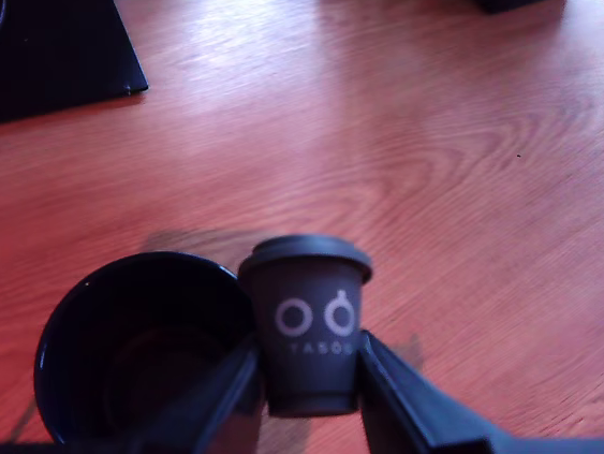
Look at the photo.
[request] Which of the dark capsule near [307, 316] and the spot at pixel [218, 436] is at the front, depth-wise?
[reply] spot at pixel [218, 436]
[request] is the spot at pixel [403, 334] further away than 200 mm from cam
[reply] yes
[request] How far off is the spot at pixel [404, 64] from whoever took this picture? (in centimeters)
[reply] 40.9
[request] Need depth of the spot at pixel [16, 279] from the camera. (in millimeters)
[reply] 271
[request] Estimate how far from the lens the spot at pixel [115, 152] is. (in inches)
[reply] 12.6
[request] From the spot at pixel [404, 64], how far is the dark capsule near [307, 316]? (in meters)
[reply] 0.346
